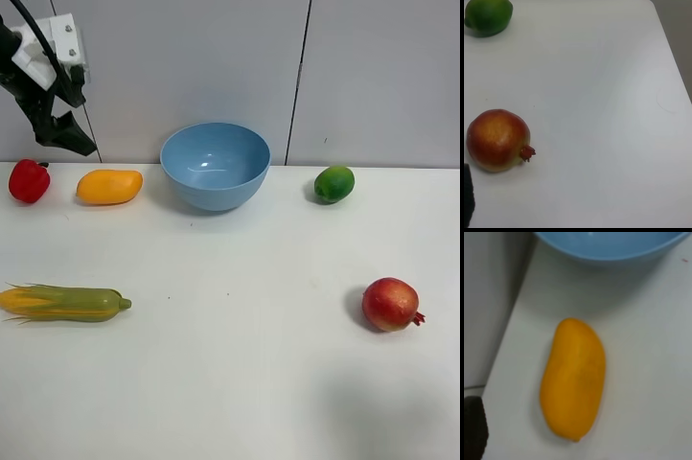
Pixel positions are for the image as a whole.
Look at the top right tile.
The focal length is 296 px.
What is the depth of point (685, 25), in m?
0.733
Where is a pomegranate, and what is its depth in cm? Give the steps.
Pixel: (497, 139)
Endpoints: (487, 110), (509, 169)
Size in the image = √((509 − 487)² + (169 − 110)²) = 63 px
Actual size ≈ 7.6 cm
Distance from the camera = focal length × actual size / size in the image = 296 × 7.6 / 63 = 35.7 cm
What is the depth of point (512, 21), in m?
0.594
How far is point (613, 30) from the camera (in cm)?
56.1
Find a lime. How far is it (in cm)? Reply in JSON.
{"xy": [488, 13], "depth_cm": 50.2}
